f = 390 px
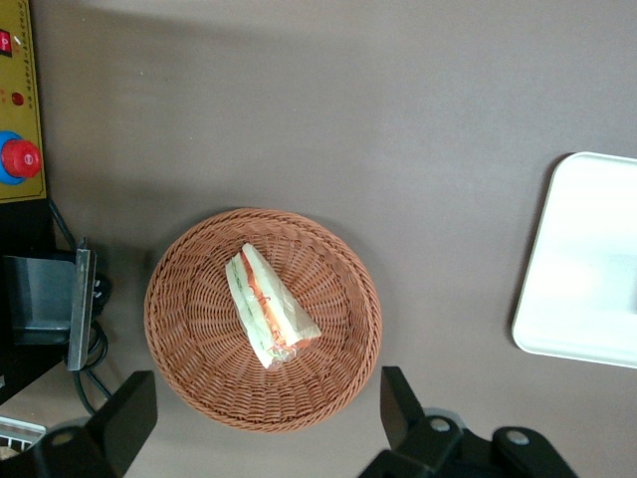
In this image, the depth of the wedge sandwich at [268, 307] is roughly 16.5 inches.
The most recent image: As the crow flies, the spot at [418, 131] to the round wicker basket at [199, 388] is 17.1 inches.
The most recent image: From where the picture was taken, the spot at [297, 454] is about 22.7 inches away.
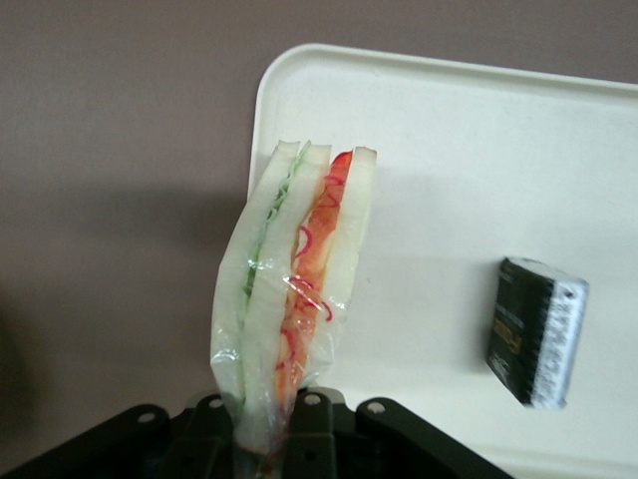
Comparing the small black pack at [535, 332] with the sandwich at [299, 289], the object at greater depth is the small black pack.
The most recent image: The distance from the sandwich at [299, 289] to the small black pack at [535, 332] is 5.9 inches.
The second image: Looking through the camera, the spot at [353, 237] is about 5.7 inches away.
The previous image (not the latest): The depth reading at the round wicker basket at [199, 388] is 20.0 inches.
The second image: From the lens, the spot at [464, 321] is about 10.4 inches away.
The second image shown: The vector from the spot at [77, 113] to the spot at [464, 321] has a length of 11.4 inches.
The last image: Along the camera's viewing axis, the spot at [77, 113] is 9.7 inches out.
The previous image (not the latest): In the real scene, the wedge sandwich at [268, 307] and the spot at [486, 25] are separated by 16.0 inches, point to point.
